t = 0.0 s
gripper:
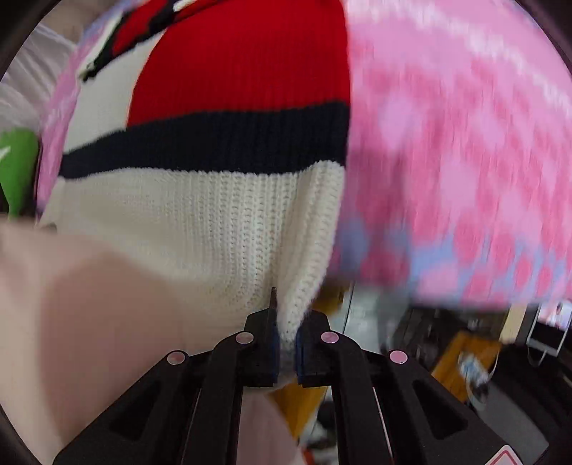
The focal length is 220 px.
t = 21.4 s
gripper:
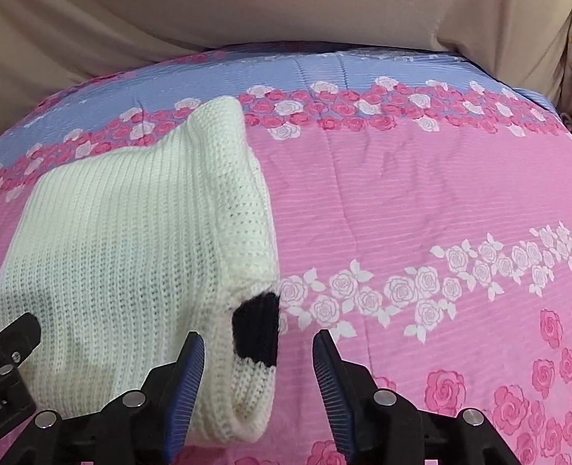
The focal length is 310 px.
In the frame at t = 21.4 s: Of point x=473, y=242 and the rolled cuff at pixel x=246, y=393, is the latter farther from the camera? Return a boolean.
false
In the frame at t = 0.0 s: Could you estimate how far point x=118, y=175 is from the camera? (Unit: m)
Looking through the camera, point x=118, y=175 is about 0.136 metres away.
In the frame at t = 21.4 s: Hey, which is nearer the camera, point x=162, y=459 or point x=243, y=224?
Weighing point x=162, y=459 against point x=243, y=224 for camera distance, the nearer is point x=162, y=459.
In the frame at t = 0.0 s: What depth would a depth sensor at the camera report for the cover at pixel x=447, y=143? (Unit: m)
In camera coordinates, the cover at pixel x=447, y=143 has a depth of 0.125 metres.
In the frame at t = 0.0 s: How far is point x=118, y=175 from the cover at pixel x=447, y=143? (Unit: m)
Point x=118, y=175 and the cover at pixel x=447, y=143 are 0.262 metres apart.
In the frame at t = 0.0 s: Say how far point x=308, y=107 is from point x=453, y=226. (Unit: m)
Taking depth into account, point x=308, y=107 and point x=453, y=226 are 0.132 metres apart.
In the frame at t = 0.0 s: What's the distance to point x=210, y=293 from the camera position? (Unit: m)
Seen from the camera, point x=210, y=293 lies at a depth of 0.141 metres.
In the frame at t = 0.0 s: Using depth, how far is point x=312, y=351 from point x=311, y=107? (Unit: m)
Between point x=312, y=351 and point x=311, y=107, the distance is 0.119 metres.
